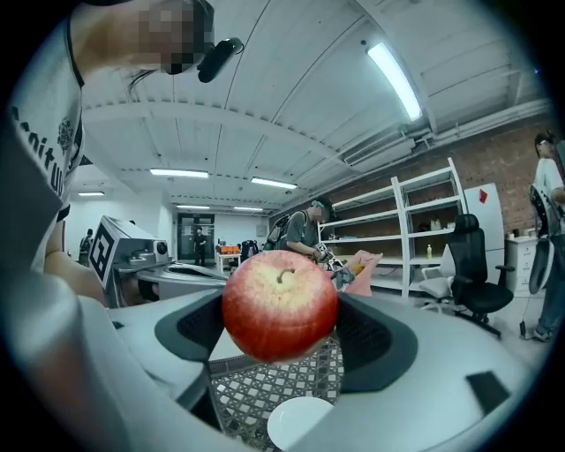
- What distance separates the spot at x=207, y=244 from the spot at x=339, y=278 in m? Digits only.
= 5.22
- How far is the spot at x=366, y=210 to the spot at x=337, y=251 in m? Digits only.
= 1.13
- What is the distance between the spot at x=208, y=199 and the spot at x=235, y=195, measured point to point in m? Digits only.
= 1.05
- Which one is less deep in the scene, the spot at x=278, y=131 or the spot at x=337, y=251?
= spot at x=278, y=131
- Is the spot at x=339, y=278 more than 0.6 meters from where the picture was taken? (yes/no)
= yes
- Which of the spot at x=366, y=210 and the spot at x=207, y=244 is the camera farther from?
= spot at x=207, y=244
